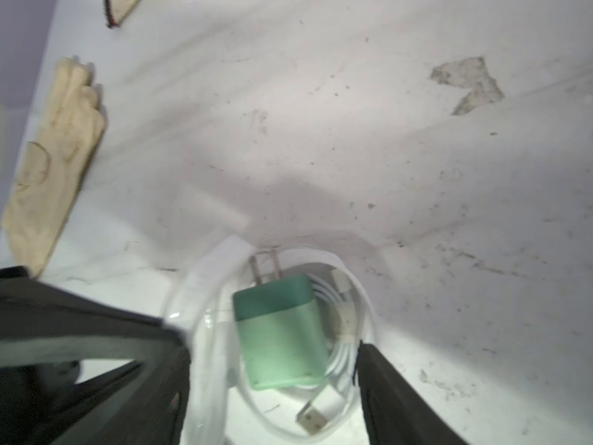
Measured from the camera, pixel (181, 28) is 9 in away.
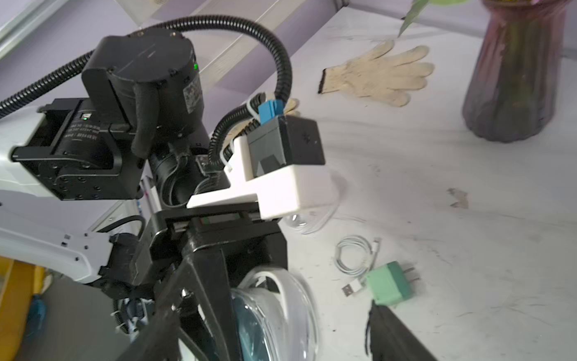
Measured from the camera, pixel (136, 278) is 7 in away.
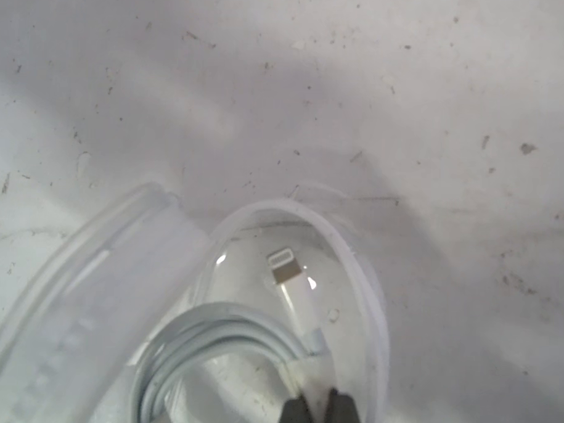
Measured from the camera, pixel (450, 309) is 5 in away.
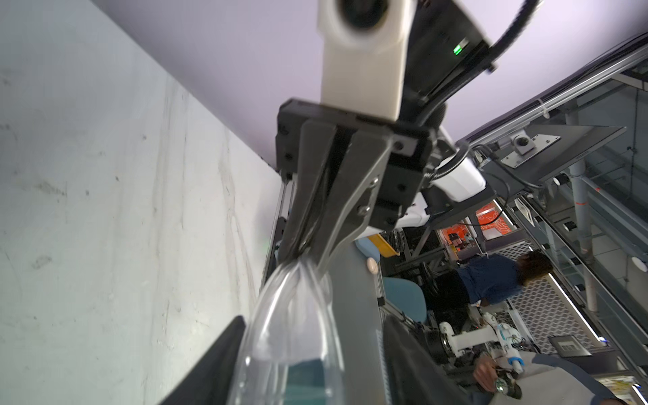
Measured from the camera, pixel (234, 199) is 20 in away.
